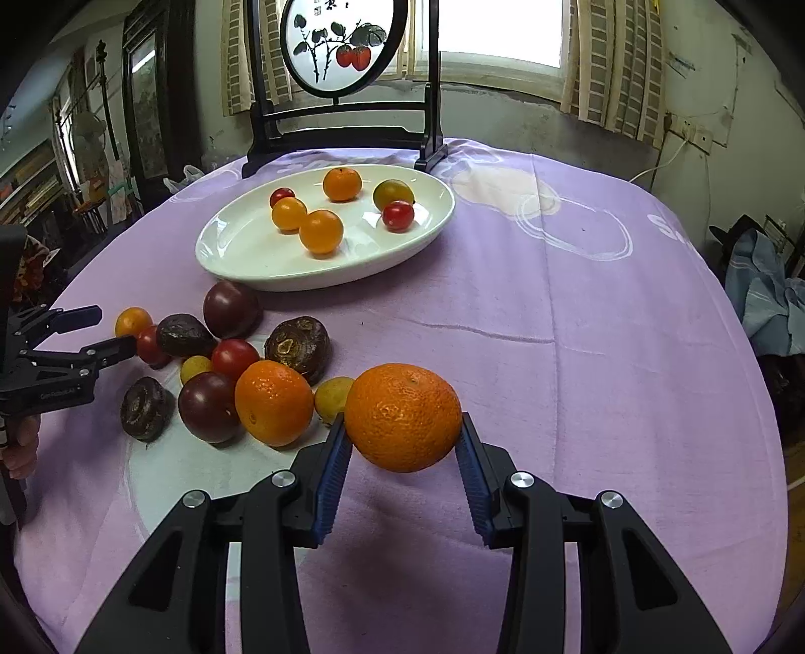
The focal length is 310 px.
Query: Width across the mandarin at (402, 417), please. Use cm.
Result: 4.3 cm
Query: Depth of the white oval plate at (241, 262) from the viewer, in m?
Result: 0.255 m
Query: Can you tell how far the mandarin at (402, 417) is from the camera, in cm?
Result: 10.2 cm
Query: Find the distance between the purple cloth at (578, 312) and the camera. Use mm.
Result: 213 mm
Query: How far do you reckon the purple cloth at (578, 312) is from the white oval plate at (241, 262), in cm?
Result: 29.4 cm
